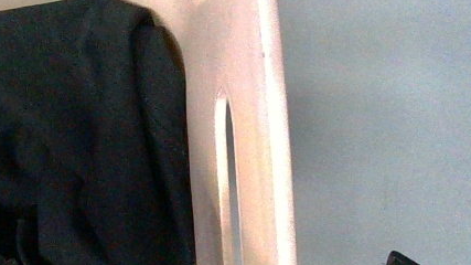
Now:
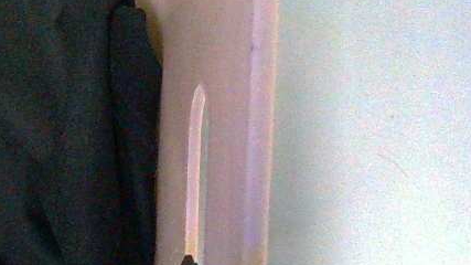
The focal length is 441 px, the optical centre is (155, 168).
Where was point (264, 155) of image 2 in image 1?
moved
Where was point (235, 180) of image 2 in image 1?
moved
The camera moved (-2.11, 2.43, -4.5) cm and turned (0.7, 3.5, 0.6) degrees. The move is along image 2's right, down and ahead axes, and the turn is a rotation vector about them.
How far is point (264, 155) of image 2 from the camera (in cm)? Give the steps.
In image 1: it moved, so can't triangulate
Depth by eye ≈ 6.5 cm
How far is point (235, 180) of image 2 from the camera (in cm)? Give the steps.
In image 1: it moved, so can't triangulate
Depth by eye ≈ 7.1 cm
